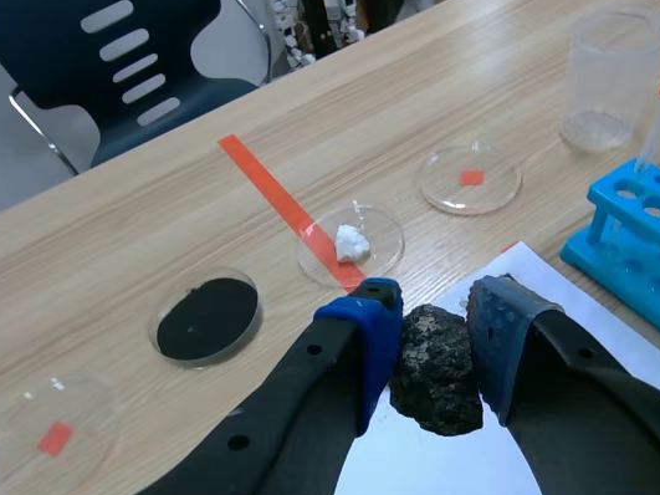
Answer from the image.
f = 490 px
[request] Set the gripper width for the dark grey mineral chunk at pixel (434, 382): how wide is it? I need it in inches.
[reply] 0.8 inches
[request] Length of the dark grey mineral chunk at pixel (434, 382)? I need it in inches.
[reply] 1.5 inches
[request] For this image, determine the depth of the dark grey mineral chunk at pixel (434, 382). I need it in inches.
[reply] 5.3 inches
